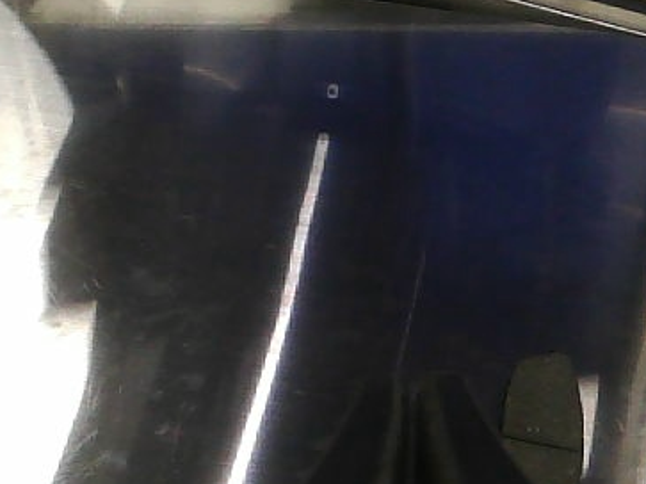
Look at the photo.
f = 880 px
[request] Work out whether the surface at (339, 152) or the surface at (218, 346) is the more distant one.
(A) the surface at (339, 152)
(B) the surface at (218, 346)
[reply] (A)
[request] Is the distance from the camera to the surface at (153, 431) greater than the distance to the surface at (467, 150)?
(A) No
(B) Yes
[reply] (A)
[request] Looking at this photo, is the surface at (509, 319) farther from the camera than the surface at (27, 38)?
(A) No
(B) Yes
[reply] (A)
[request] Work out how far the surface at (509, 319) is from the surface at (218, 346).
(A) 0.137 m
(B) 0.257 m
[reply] (A)
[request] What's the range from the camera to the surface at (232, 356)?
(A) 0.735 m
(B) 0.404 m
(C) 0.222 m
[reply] (B)
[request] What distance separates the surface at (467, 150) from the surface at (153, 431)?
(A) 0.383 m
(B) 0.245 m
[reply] (B)
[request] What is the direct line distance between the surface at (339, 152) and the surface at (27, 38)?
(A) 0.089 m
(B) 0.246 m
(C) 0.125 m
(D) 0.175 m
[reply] (B)
